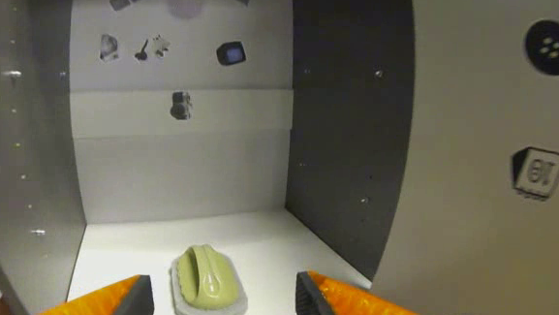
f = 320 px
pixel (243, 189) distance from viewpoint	53.4 centimeters.
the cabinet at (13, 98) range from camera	17.9 centimeters.
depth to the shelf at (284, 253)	42.5 centimeters.
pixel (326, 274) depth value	37.4 centimeters.
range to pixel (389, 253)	30.7 centimeters.
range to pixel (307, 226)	50.2 centimeters.
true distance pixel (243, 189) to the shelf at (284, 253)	16.0 centimeters.
